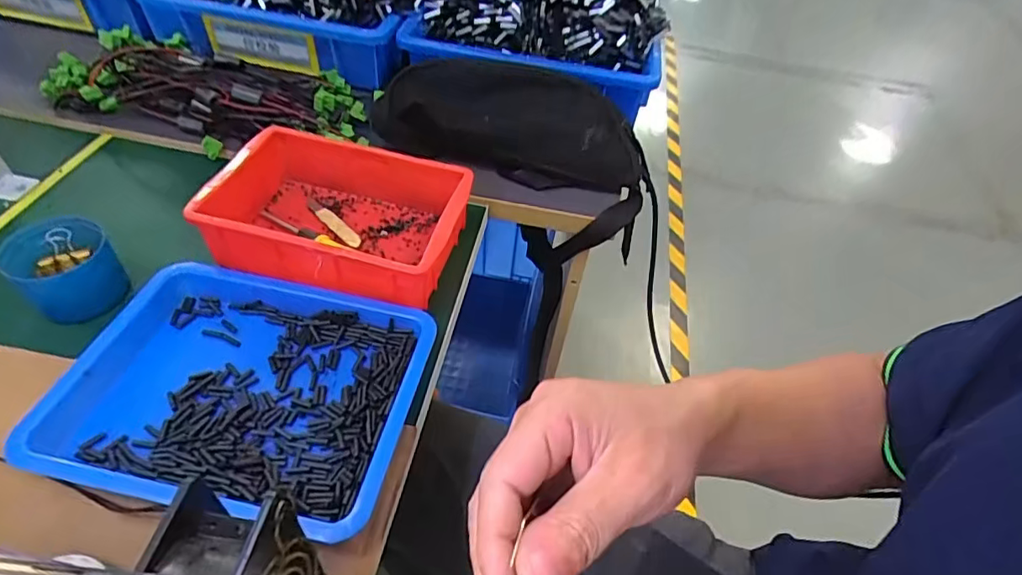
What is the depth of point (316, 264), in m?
0.450
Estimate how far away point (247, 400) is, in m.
0.363
